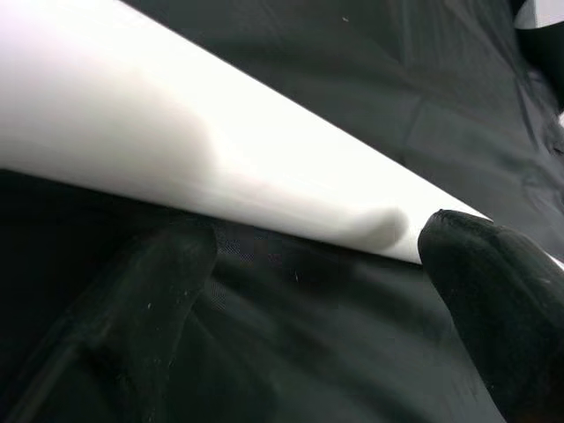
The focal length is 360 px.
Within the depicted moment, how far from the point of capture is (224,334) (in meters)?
0.10

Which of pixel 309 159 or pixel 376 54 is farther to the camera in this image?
pixel 376 54

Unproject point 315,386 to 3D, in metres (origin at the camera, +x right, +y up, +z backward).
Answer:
(0.010, -0.057, -0.117)

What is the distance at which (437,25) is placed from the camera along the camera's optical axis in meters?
0.22

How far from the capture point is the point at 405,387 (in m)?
0.14

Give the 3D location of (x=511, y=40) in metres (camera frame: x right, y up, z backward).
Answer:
(0.196, 0.147, -0.310)

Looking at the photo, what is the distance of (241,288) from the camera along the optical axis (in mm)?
112

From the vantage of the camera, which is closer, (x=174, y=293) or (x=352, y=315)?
(x=174, y=293)

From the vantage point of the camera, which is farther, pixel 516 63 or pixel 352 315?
pixel 516 63

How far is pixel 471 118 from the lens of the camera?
21.2cm

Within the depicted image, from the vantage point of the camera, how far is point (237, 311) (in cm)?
11.0

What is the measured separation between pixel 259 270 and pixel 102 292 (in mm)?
58

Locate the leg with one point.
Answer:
(220,150)

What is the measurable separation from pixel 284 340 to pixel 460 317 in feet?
0.18

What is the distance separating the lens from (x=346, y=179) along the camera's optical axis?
0.10 m

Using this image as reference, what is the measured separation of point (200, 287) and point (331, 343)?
0.187 ft

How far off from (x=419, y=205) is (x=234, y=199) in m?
0.06

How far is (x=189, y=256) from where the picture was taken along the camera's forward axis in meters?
0.08
